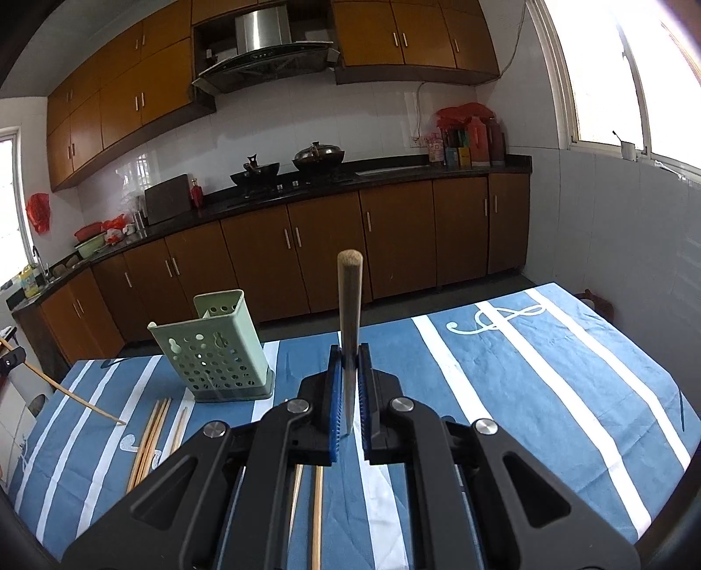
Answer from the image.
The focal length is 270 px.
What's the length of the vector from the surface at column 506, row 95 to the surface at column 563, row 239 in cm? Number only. 107
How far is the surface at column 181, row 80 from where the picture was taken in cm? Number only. 106
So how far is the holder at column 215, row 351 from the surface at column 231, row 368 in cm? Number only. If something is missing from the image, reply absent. 4
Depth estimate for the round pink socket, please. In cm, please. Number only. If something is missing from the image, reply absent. absent
